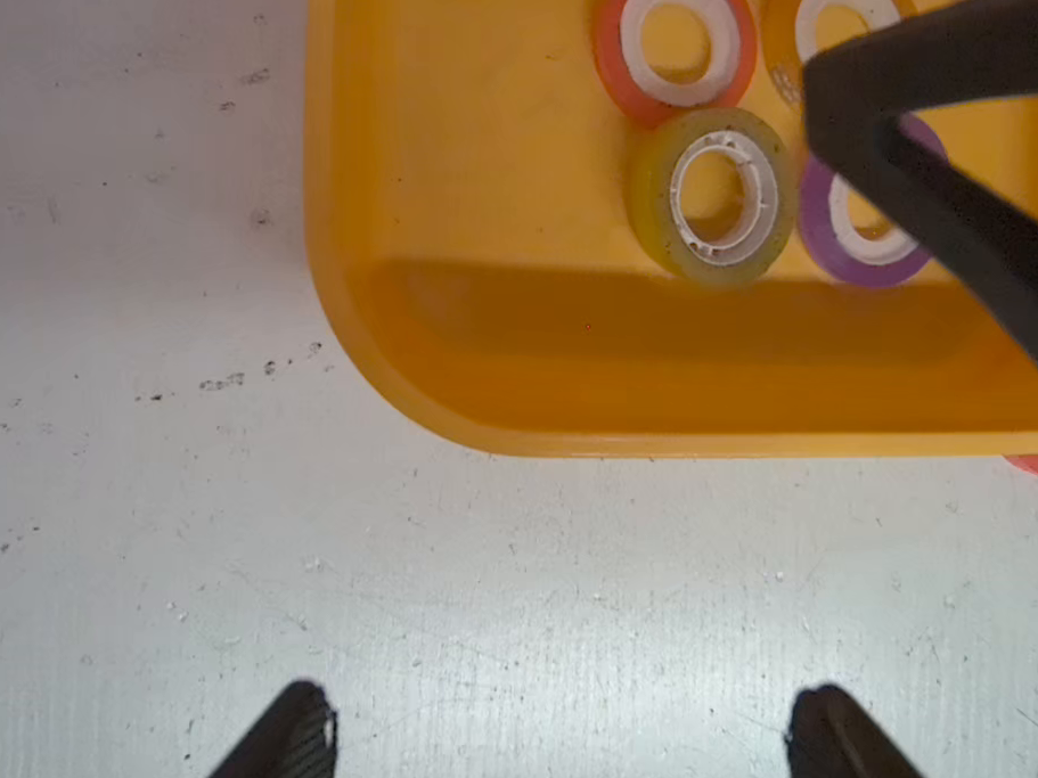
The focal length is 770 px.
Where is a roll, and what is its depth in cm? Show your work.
Position in the image: (725, 133)
Edges: (692, 112), (726, 287)
Apparent size = sqrt((726 - 692)^2 + (287 - 112)^2) = 178 px
Real size ≈ 4.9 cm
Distance = focal length * real size / apparent size = 770 * 4.9 / 178 = 21.2 cm
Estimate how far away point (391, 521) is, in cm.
22.4
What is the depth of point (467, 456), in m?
0.230
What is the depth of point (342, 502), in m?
0.221
